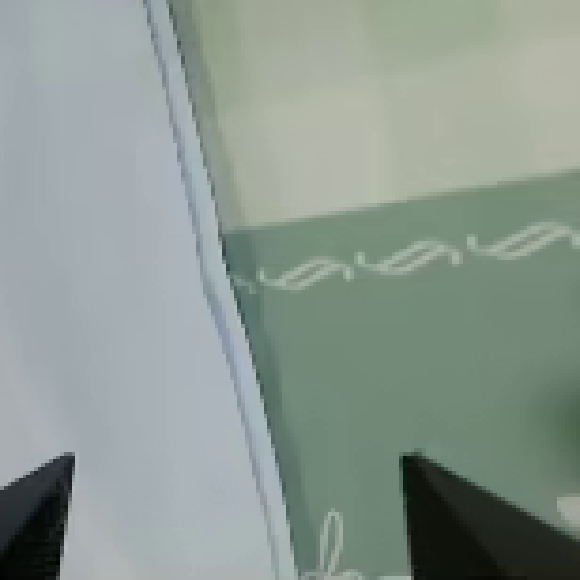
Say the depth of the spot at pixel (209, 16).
approx. 306 mm
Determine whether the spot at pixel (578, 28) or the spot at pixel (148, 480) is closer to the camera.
the spot at pixel (578, 28)
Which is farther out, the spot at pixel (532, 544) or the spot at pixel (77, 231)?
the spot at pixel (77, 231)
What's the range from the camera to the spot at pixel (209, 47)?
approx. 308 mm
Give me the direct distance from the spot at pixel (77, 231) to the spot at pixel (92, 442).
approx. 92 mm
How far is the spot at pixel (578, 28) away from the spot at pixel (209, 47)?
approx. 122 mm
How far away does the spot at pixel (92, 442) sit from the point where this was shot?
approx. 365 mm
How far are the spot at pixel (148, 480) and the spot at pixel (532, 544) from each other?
approx. 238 mm
